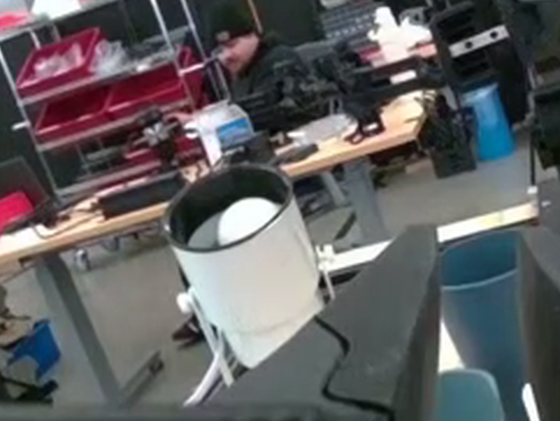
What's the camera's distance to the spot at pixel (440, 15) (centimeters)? The camera is 57.6 cm from the spot at pixel (440, 15).
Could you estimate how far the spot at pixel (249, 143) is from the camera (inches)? Close to 95.0 in.
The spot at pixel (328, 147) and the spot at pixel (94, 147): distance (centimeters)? The distance is about 325.1 cm.
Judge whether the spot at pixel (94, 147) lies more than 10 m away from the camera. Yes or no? No.
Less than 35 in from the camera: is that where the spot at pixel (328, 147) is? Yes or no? No.
